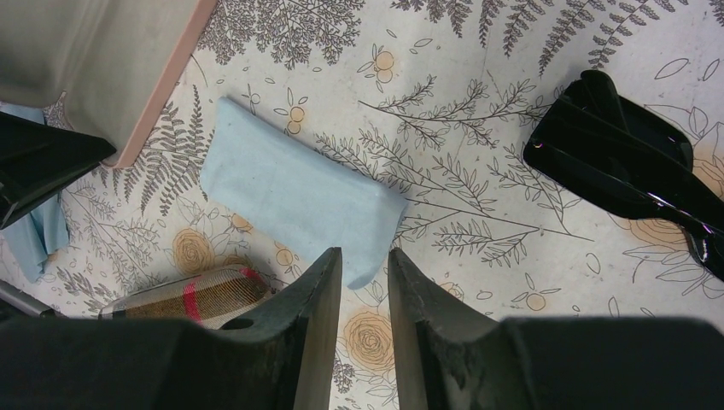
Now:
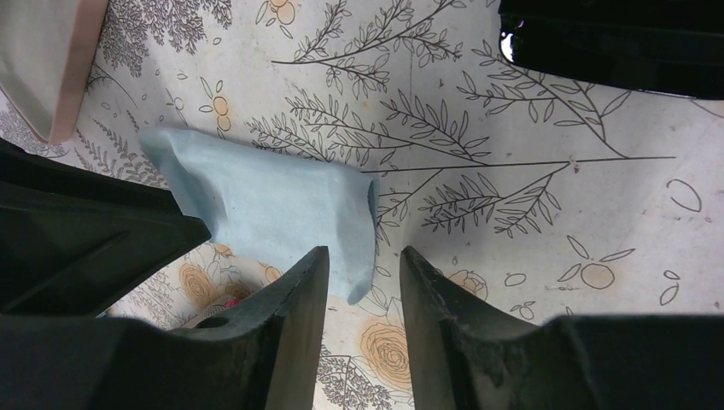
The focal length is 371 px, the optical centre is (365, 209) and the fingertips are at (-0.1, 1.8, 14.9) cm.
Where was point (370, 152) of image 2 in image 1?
[412, 186]
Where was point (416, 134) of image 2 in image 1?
[449, 184]
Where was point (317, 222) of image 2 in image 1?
[347, 221]
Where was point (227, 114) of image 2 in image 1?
[300, 122]
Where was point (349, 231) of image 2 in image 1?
[371, 235]
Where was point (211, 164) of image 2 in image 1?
[272, 151]
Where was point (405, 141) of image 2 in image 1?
[440, 186]
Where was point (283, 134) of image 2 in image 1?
[346, 152]
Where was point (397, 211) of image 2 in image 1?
[417, 231]
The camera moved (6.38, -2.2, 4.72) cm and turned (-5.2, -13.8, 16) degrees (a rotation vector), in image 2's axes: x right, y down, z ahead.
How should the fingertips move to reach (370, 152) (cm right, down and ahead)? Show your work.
In image 1: (412, 186)
Lens distortion: small
Without the rotation = (412, 186) rotated by (5.2, 13.8, -16) degrees = (494, 124)
Disparity in x = 494 - 370 = 124 px
Pixels from centre = 494 - 365 = 129 px
Depth = (focal length * move right - pixels from centre * move ahead) / disparity = (371 * 6.38 - 129 * 4.72) / 124 = (2366.98 - 608.88) / 124 = 1758.1 / 124 = 14.2 cm
Right of the camera = (x - centre x) * depth / focal length = (370 - 365) * 14.2 / 371 = 0.2 cm
Down from the camera = (y - centre y) * depth / focal length = (152 - 209) * 14.2 / 371 = -2.2 cm
From the fingertips = (right, down, depth) - fingertips = (0.2, -2.2, 14.2) - (-0.1, 1.8, 14.9) = (0.3, -4.0, -0.7) cm
Between the fingers? no
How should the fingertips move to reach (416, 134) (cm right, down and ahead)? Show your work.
In image 1: (449, 184)
Lens distortion: small
Without the rotation = (449, 184) rotated by (5.2, 13.8, -16) degrees = (535, 109)
Disparity in x = 535 - 416 = 119 px
Pixels from centre = 535 - 365 = 170 px
Depth = (focal length * move right - pixels from centre * move ahead) / disparity = (371 * 6.38 - 170 * 4.72) / 119 = (2366.98 - 802.4) / 119 = 1564.58 / 119 = 13.1 cm
Right of the camera = (x - centre x) * depth / focal length = (416 - 365) * 13.1 / 371 = 1.8 cm
Down from the camera = (y - centre y) * depth / focal length = (134 - 209) * 13.1 / 371 = -2.6 cm
From the fingertips = (right, down, depth) - fingertips = (1.8, -2.6, 13.1) - (-0.1, 1.8, 14.9) = (1.9, -4.4, -1.8) cm
Between the fingers? no
